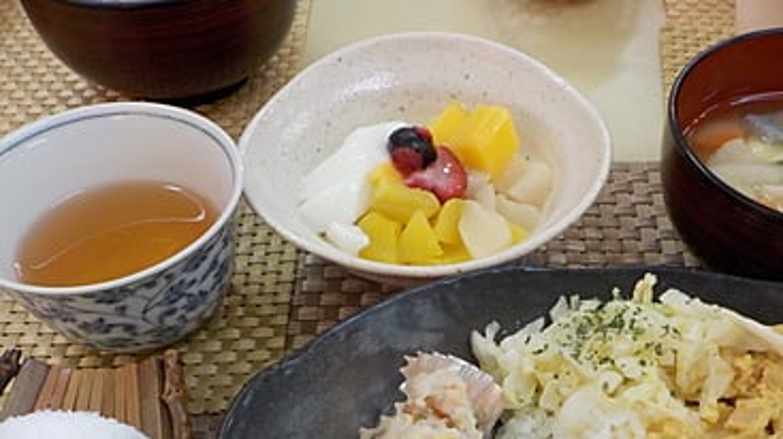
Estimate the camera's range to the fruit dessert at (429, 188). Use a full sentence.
From the viewpoint of this photo, the fruit dessert at (429, 188) is 55.1 centimeters away.
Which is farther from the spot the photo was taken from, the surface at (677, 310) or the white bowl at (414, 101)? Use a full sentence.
Ranking the surface at (677, 310) and the white bowl at (414, 101) by depth, the farther comes out as the white bowl at (414, 101).
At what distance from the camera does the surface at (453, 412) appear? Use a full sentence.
The z-distance from the camera to the surface at (453, 412) is 46.8 centimeters.
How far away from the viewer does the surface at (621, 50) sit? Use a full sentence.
The camera's distance to the surface at (621, 50) comes out to 67.6 centimeters.
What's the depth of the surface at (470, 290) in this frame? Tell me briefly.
The depth of the surface at (470, 290) is 50.1 centimeters.
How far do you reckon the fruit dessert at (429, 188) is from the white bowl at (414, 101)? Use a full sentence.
Taking depth into account, the fruit dessert at (429, 188) and the white bowl at (414, 101) are 6.3 centimeters apart.
